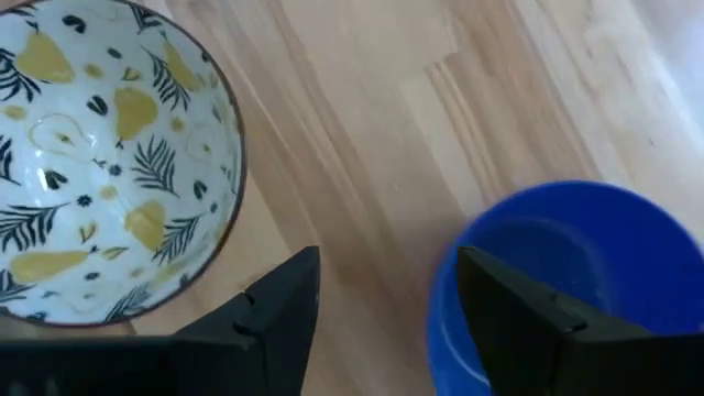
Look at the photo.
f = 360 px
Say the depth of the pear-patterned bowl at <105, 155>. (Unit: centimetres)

It's about 16.0 centimetres away.

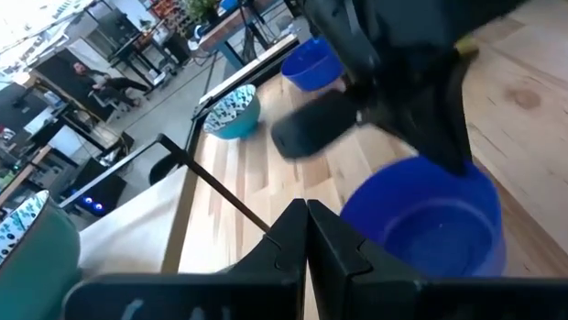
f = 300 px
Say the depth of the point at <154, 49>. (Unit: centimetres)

It's about 472.5 centimetres away.

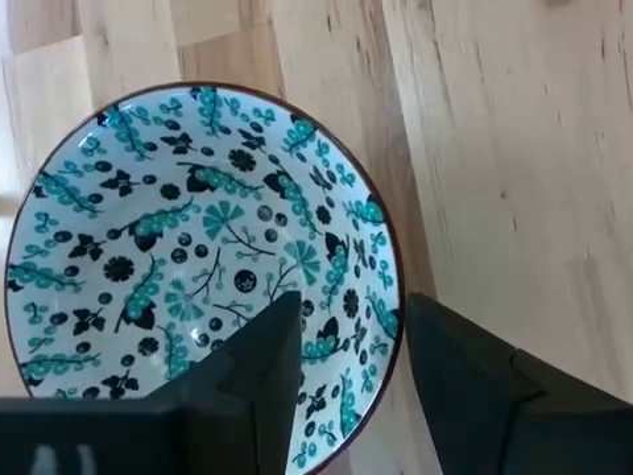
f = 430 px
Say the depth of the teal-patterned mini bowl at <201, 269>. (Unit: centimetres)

It's about 16.5 centimetres away.

